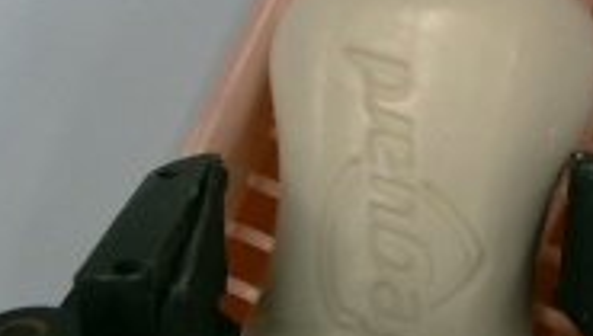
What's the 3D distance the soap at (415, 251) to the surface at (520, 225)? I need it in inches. 0.5 in
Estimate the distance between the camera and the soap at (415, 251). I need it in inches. 3.2 in
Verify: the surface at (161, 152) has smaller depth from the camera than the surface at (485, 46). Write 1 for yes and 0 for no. 0
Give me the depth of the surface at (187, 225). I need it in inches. 3.2 in
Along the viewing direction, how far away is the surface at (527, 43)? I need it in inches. 3.2 in
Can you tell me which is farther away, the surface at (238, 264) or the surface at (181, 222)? The surface at (238, 264)
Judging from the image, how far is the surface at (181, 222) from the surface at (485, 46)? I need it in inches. 1.6 in
